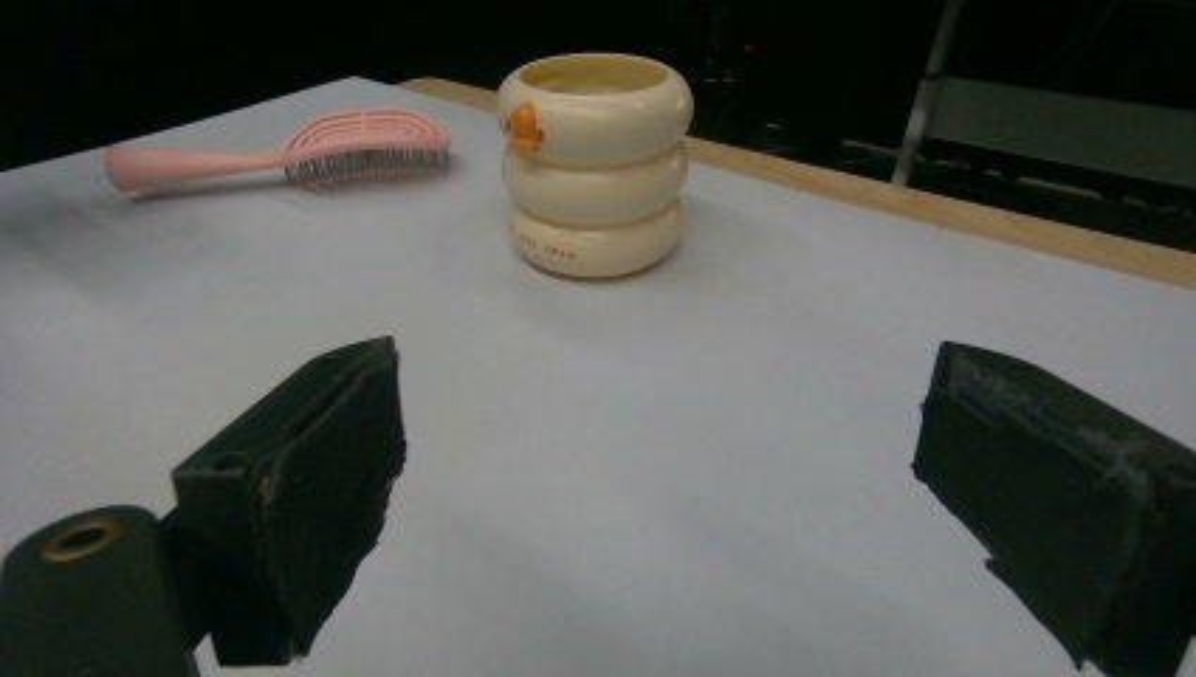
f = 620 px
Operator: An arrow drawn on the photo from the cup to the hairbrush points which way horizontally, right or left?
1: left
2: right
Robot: 1
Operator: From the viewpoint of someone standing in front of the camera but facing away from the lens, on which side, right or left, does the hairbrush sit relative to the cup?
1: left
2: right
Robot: 1
